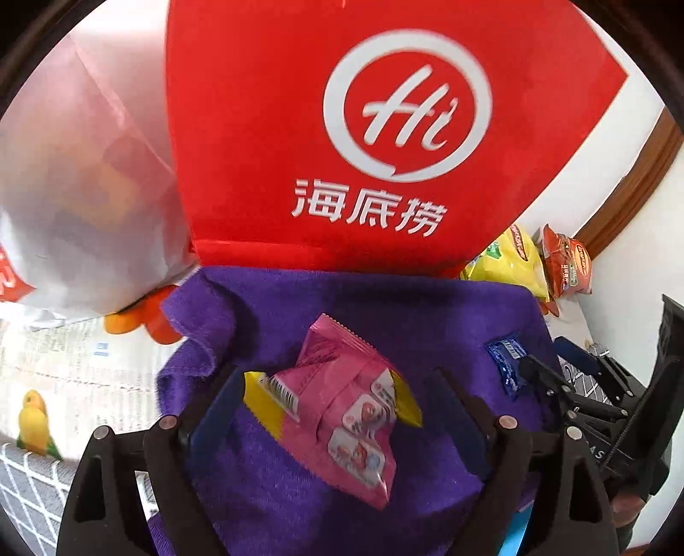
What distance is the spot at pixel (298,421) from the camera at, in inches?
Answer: 4.5 in.
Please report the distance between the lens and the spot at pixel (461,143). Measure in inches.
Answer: 4.3 in.
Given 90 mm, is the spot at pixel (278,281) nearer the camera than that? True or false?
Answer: False.
